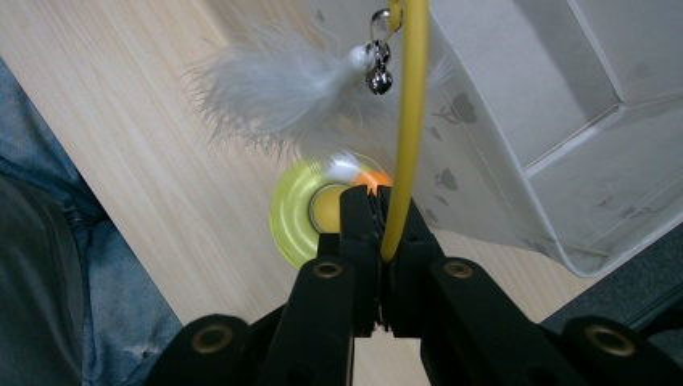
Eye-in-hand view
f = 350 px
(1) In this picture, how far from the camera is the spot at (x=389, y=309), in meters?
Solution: Approx. 0.085 meters.
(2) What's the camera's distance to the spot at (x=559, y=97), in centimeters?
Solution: Approx. 39.5 centimeters.
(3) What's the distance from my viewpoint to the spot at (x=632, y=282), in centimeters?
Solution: Approx. 109.3 centimeters.
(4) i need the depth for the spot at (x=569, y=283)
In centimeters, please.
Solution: Approx. 40.4 centimeters.
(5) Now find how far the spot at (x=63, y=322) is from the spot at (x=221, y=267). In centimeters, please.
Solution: Approx. 16.3 centimeters.
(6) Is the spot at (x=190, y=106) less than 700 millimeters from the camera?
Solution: Yes.
